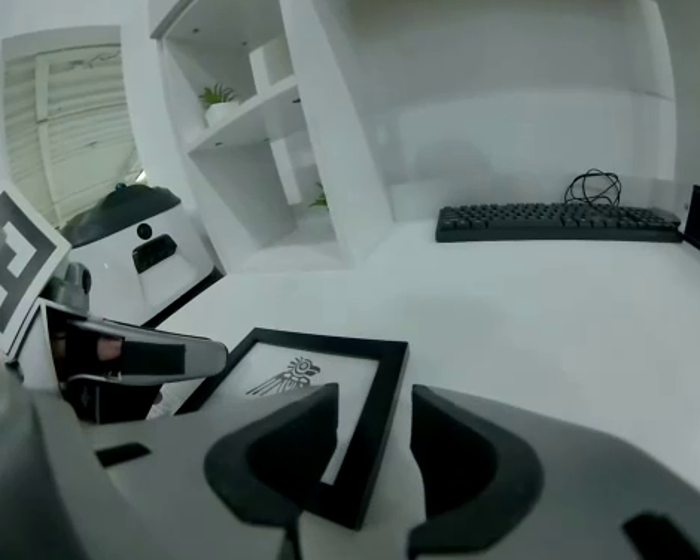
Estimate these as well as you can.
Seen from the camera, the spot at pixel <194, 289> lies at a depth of 30.8 in.
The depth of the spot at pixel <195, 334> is 10.3 in.
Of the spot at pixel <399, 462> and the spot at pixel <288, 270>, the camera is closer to the spot at pixel <399, 462>.
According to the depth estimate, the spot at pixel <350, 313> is 8.8 in from the camera.
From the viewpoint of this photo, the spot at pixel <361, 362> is 6.0 in away.
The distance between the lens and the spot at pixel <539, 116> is 11.7 in.
